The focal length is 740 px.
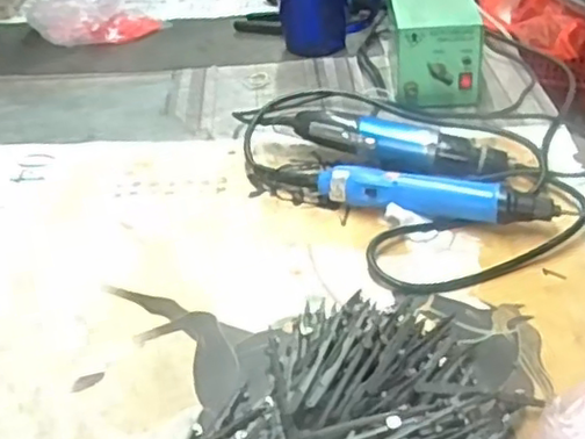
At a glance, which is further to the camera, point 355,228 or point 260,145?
point 260,145

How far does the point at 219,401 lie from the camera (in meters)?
0.52

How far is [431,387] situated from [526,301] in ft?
0.45

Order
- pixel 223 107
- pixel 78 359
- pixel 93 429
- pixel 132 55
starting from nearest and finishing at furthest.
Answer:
pixel 93 429, pixel 78 359, pixel 223 107, pixel 132 55

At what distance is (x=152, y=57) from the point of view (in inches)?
37.46

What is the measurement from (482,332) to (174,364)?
226 mm

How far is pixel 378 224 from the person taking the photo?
65.3cm

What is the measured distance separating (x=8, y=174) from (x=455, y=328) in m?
0.47

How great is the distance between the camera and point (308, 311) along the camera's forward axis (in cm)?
57.4

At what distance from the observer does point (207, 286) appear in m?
0.61

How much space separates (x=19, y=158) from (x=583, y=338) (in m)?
0.56

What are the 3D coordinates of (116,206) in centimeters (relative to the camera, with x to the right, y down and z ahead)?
(-16.4, -1.3, 71.0)

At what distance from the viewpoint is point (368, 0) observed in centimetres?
92.5

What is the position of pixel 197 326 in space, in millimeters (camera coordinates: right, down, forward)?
(-71, 81, 575)

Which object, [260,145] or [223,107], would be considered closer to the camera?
[260,145]

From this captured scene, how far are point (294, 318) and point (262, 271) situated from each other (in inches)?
2.43

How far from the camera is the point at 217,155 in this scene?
75.8 centimetres

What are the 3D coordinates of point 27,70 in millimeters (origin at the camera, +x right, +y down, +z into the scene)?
(-330, -187, 941)

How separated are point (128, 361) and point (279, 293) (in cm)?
12.4

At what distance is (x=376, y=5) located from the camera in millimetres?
920

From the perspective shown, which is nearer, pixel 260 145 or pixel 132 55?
pixel 260 145

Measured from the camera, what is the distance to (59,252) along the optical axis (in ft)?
2.18

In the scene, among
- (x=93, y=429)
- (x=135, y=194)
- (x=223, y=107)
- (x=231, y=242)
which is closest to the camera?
(x=93, y=429)
